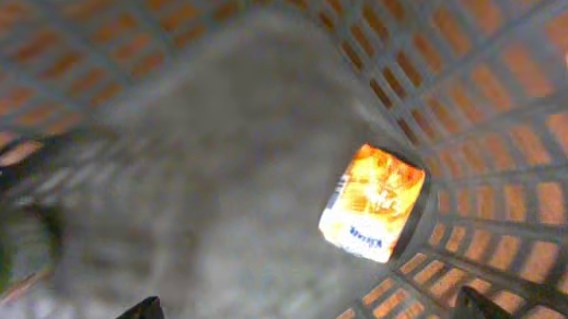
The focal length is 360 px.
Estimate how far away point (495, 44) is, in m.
0.154
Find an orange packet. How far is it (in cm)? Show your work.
Position in the image: (373, 203)
Edges: (349, 251), (396, 157)
Size in the image = √((396 - 349)² + (251 - 157)²) = 105 px
Physical size ≈ 7.8 cm
Distance from the camera = focal length · physical size / size in the image = 360 · 7.8 / 105 = 26.7 cm
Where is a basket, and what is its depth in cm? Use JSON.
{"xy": [519, 123], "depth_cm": 17.0}
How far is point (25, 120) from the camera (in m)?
0.224
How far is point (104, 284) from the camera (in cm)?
27.4
